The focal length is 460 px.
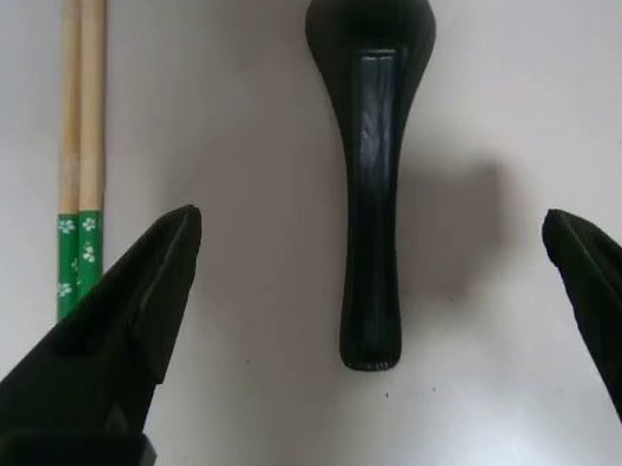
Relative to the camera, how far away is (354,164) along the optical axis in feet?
0.511

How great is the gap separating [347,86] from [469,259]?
0.263 ft

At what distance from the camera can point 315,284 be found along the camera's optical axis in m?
0.176

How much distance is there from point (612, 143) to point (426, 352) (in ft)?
0.359

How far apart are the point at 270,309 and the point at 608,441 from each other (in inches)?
5.65

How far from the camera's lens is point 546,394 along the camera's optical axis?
6.82 inches

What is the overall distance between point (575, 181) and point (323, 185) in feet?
0.323

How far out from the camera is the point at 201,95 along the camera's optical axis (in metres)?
0.175

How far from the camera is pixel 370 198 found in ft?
0.512

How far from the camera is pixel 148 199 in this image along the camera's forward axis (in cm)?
17.8

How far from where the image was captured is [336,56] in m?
0.151

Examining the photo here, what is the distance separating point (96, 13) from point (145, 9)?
1.7cm

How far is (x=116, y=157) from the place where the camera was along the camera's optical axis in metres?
0.178

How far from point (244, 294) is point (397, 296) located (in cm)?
5.9

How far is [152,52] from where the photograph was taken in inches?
6.88

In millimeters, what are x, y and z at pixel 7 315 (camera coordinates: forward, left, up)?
(175, 112, -30)

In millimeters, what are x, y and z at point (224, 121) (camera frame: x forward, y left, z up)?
(176, 33, 42)

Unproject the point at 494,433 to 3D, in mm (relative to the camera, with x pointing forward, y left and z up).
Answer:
(174, -72, -79)
